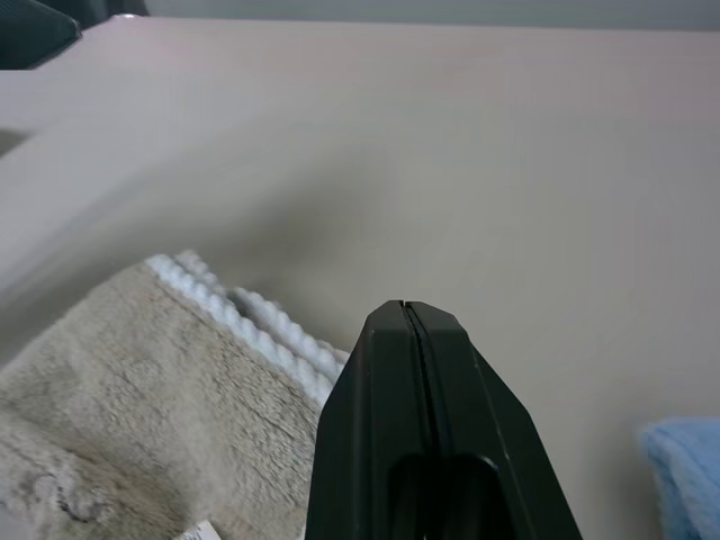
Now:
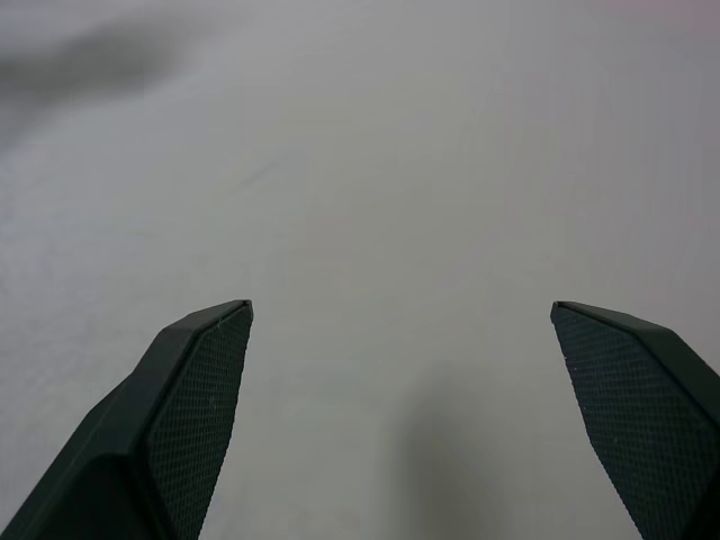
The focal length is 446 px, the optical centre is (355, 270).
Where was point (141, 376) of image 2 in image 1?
on the gripper
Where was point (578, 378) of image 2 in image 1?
on the gripper
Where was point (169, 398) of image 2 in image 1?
on the gripper
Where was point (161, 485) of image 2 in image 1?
on the gripper
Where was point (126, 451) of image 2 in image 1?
on the gripper
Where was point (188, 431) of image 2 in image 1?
on the gripper
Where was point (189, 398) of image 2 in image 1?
on the gripper
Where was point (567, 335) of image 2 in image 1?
on the gripper
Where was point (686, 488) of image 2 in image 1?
on the gripper
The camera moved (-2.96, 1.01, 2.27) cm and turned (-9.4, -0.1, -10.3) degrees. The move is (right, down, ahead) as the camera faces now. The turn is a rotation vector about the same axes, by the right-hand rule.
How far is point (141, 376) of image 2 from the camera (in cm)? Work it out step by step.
Same point in image 1: it moves with the camera, so can't triangulate
Depth: about 6.4 cm
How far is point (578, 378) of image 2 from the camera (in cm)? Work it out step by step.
Same point in image 1: it moves with the camera, so can't triangulate
Depth: about 9.0 cm
